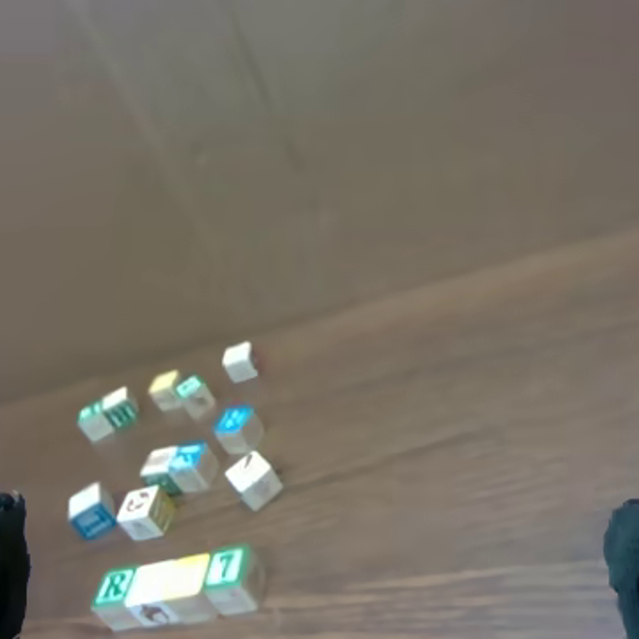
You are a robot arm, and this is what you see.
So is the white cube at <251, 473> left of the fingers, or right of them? left
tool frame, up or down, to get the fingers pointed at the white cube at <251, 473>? down
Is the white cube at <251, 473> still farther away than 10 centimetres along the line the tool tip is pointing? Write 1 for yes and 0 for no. 1
